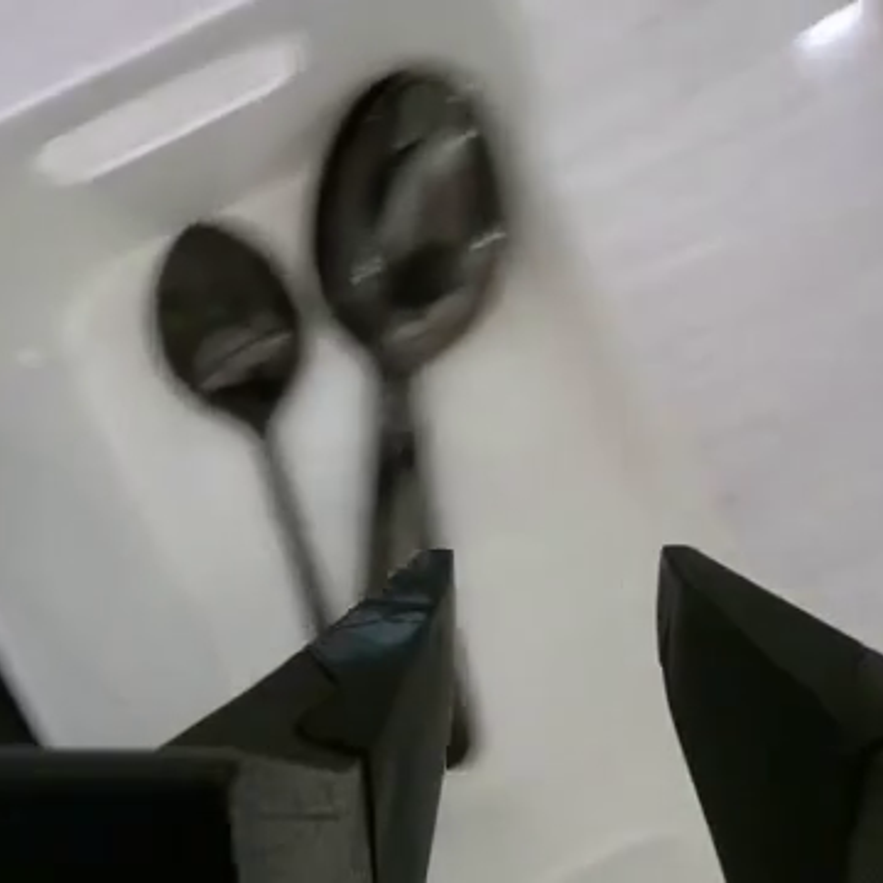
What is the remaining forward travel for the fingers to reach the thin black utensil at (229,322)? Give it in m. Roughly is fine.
Approximately 0.11 m.
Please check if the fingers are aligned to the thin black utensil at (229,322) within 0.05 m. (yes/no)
No.
